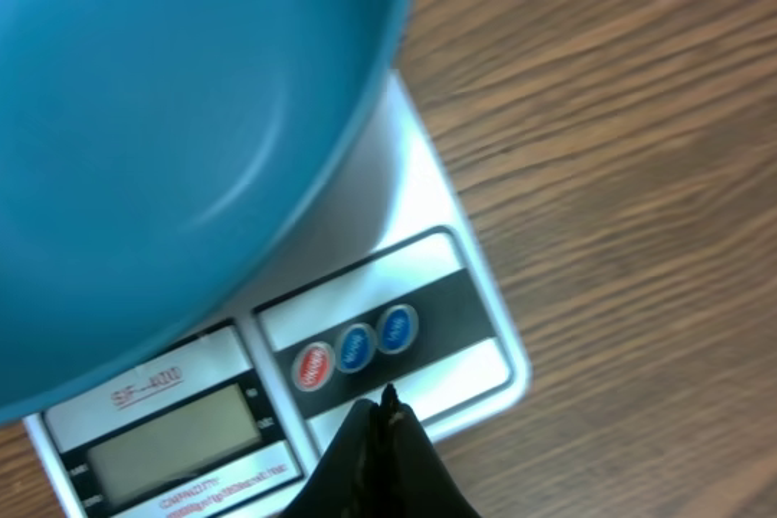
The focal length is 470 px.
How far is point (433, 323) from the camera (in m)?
0.148
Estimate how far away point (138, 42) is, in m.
0.139
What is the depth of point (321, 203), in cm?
15.0
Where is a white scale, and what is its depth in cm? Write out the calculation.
Position in the image: (193, 439)
Edges: (30, 435), (472, 232)
Size in the image = √((472 − 30)² + (435 − 232)²) = 486 px
Real size ≈ 15.2 cm
Distance from the camera = focal length × real size / size in the image = 470 × 15.2 / 486 = 14.7 cm
